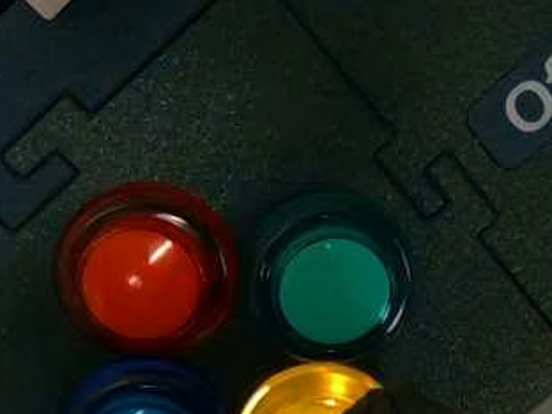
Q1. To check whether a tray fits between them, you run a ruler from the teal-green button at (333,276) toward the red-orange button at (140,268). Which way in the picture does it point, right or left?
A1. left

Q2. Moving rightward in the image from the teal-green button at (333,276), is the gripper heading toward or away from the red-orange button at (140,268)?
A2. away from

